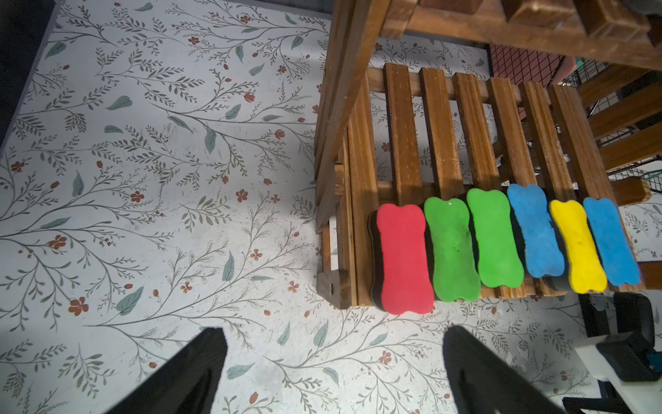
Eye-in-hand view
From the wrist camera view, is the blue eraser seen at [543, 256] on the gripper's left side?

no

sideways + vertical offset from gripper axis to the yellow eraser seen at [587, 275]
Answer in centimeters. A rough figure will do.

You'd move 19 centimeters to the right and 3 centimeters down.

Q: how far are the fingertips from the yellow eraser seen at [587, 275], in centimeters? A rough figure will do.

Roughly 21 centimeters.

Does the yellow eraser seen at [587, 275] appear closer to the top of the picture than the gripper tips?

Yes.

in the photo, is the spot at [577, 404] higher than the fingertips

No.

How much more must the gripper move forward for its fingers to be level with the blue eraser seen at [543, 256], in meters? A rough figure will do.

0.08 meters more.

